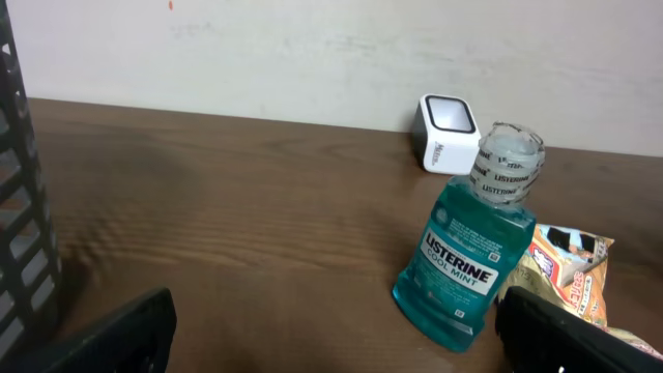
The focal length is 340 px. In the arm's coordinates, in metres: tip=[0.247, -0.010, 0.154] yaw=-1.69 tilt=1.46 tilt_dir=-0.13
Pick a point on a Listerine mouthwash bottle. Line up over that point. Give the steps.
Listerine mouthwash bottle: pixel (474, 239)
Where the gripper would land: below the picture
Gap right in the picture ≈ 0.103 m
Gap up in the picture ≈ 0.106 m
Picture right, in the arm's axes = (cos(yaw), sin(yaw)) = (cos(-1.69), sin(-1.69)) = (-0.119, -0.993)
Picture up, in the arm's axes = (-sin(yaw), cos(yaw)) = (0.993, -0.119)
Move = gap right × picture right + gap up × picture up = 0.103 × (-0.119, -0.993) + 0.106 × (0.993, -0.119) = (0.093, -0.115) m
Target = tip + move = (0.247, -0.010) + (0.093, -0.115) = (0.340, -0.125) m
Distance to move = √(0.093² + (-0.115)²) = 0.148 m
Lined up already (within 0.02 m)? 0.148 ≥ 0.02, so no
